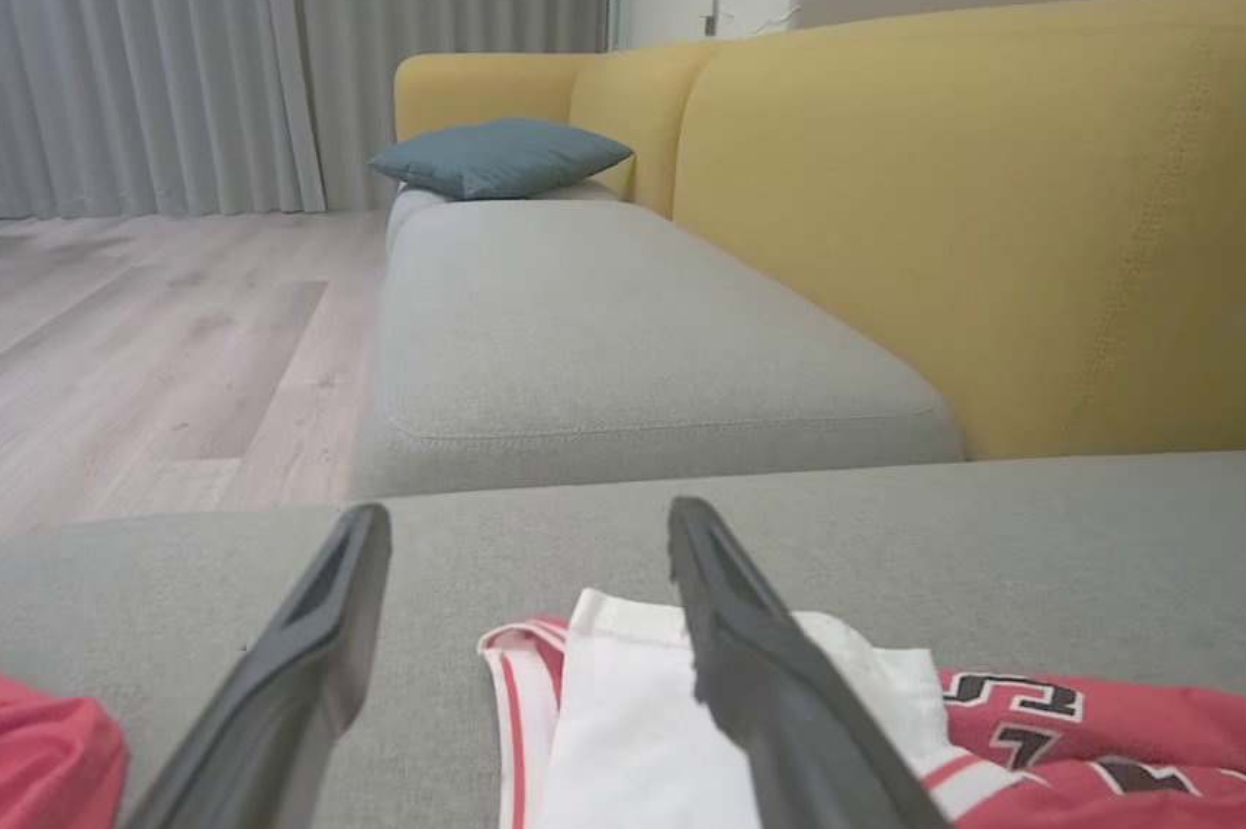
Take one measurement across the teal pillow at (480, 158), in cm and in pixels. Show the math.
Physical span ≈ 65.2 cm
Edge pixels: (370, 163), (631, 153)
Span in pixels = √((631 − 370)² + (163 − 153)²) = 261 px
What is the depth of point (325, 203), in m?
3.539
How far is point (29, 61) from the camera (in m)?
3.088
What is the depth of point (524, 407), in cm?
60.9
